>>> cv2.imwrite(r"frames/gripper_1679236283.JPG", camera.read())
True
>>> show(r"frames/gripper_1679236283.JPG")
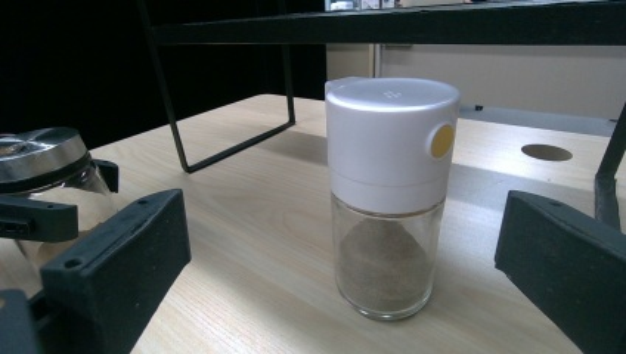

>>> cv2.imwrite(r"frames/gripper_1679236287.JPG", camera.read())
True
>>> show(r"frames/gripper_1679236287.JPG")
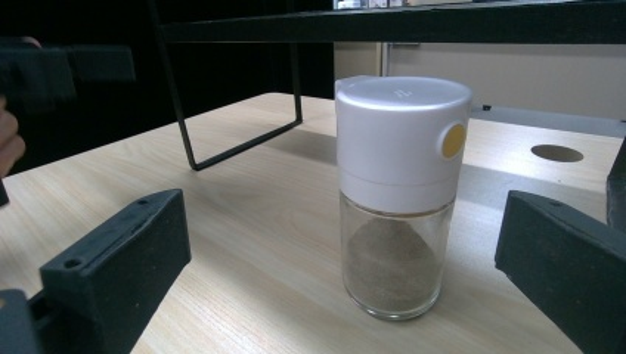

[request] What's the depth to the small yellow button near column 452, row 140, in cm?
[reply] 13.2
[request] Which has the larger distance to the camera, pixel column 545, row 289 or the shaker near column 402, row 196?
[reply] shaker near column 402, row 196
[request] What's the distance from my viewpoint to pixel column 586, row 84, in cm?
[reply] 126.6
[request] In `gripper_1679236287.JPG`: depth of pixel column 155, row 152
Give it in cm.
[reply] 44.2
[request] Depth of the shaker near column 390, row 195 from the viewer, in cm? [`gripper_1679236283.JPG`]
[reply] 14.0
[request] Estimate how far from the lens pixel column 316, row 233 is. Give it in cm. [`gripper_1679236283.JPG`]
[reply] 26.5
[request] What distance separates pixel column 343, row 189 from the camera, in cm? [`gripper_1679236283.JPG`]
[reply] 15.0
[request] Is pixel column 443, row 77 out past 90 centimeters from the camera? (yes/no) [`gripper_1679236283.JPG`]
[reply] yes
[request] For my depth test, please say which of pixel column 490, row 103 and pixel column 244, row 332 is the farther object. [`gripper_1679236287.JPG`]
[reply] pixel column 490, row 103
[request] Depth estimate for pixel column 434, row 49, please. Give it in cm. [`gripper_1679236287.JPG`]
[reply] 157.4
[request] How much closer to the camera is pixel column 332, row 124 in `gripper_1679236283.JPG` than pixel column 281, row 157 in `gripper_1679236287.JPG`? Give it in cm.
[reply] 26.1
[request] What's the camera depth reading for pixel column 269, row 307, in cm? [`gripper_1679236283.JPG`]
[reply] 20.2
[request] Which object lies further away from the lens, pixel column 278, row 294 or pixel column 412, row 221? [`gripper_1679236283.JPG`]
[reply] pixel column 278, row 294
